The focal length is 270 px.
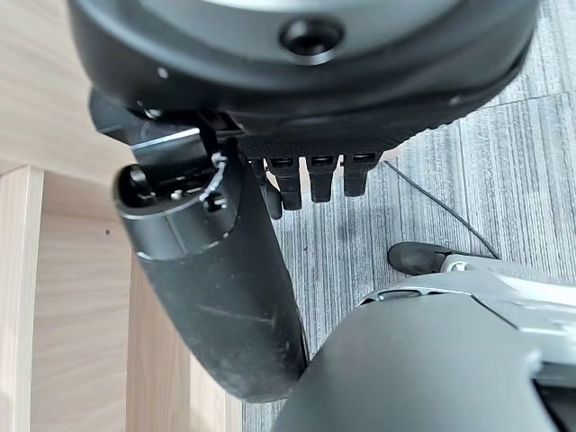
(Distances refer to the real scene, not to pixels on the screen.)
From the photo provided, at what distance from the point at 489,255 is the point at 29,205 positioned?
0.727m

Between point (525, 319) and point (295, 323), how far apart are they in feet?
0.277

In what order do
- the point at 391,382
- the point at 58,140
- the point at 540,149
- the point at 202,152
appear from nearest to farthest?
the point at 202,152
the point at 391,382
the point at 58,140
the point at 540,149

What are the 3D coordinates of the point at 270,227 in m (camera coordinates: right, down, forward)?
(-0.005, 0.001, 0.079)

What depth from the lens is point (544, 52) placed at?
0.503 metres

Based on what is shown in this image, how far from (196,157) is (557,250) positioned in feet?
2.109

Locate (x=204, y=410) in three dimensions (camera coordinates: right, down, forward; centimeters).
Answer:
(-18.8, 42.8, 63.1)

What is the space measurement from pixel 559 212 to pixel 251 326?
629mm

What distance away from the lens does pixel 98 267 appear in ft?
2.121

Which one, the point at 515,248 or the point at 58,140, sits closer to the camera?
the point at 58,140

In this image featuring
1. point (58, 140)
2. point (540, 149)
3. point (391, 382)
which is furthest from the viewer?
point (540, 149)

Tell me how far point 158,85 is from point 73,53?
23.8 centimetres

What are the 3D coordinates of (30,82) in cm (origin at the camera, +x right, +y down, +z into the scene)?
(-21.3, -11.8, 22.6)

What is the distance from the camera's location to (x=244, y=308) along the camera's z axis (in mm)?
77

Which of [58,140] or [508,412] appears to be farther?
[58,140]

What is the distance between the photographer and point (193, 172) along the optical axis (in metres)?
0.066

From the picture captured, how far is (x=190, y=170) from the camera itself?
66mm

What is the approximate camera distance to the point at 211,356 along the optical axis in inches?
3.41

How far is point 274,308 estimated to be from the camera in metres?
0.084

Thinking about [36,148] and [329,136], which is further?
[36,148]

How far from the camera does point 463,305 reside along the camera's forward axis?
12.5 centimetres

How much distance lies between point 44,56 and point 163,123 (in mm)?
241

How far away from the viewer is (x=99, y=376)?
64.1 cm
